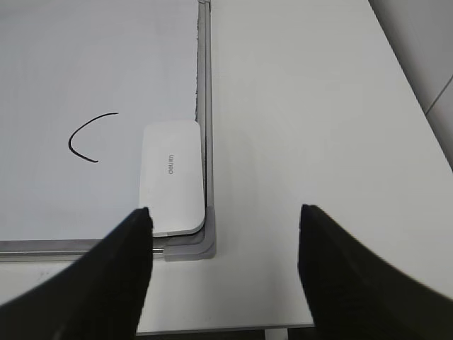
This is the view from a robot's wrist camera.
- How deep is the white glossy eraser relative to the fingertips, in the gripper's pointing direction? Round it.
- 0.20 m
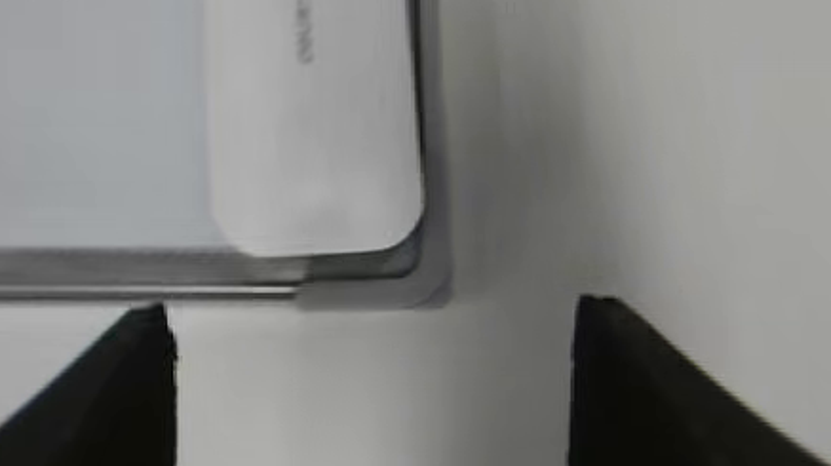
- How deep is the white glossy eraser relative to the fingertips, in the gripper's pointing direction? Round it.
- 0.17 m
